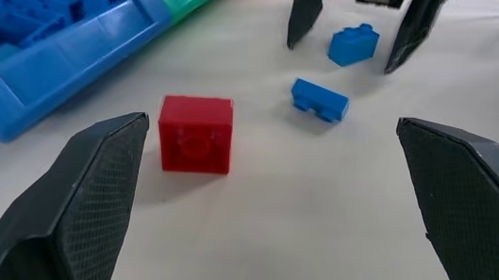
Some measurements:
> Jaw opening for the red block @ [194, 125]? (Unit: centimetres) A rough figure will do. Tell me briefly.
I'd put it at 3 cm.
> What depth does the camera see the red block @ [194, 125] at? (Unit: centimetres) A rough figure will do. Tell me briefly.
Roughly 16 cm.
